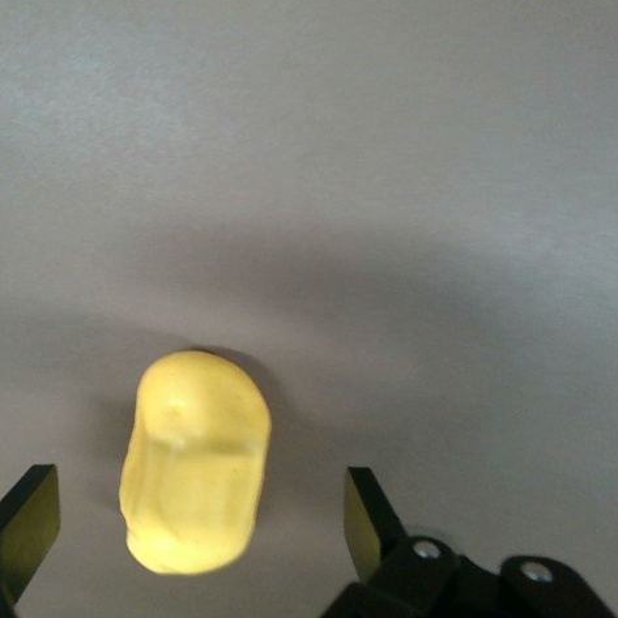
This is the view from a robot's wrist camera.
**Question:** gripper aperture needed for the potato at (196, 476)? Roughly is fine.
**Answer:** 0.05 meters

